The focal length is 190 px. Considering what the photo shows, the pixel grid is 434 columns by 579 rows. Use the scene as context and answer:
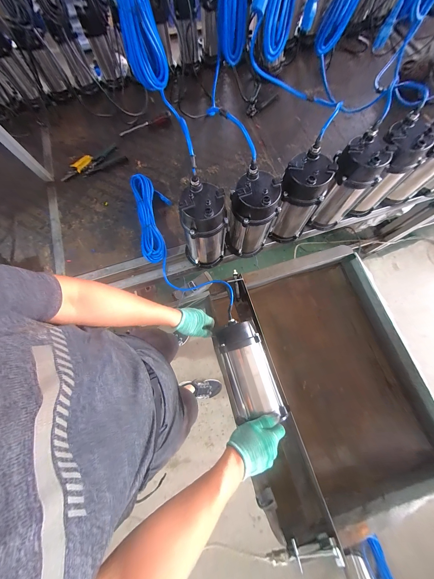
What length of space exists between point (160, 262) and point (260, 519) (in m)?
1.504

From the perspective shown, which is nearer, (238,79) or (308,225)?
(308,225)

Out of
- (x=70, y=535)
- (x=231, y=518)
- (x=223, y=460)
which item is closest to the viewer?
(x=70, y=535)

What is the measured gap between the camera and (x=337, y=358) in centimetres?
73.2

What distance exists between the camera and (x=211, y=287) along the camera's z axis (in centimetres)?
66.5

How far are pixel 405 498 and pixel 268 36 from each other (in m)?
1.184

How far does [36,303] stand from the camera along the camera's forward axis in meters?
0.280

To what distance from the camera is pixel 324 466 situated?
22.98 inches

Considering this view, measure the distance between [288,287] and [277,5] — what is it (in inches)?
27.71

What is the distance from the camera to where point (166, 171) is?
0.808 m

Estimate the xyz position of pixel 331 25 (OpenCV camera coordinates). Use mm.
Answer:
(277, -643, 473)

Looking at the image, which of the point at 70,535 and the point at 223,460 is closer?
the point at 70,535

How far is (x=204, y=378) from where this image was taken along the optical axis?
1268mm

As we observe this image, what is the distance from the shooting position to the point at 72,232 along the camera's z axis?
71.9 cm

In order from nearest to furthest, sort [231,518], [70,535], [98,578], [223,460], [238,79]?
[70,535] → [98,578] → [223,460] → [238,79] → [231,518]

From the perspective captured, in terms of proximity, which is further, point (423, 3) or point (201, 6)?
point (201, 6)

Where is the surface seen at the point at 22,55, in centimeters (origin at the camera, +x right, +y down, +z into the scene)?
(-74.2, -89.3, 72.8)

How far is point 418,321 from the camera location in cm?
131.7

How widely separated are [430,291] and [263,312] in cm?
143.2

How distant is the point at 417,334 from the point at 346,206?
1.305 meters

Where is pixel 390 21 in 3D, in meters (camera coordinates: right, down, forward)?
(0.392, -0.605, 0.442)

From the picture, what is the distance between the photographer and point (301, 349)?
78.8 cm

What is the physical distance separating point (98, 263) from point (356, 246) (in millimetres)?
1566
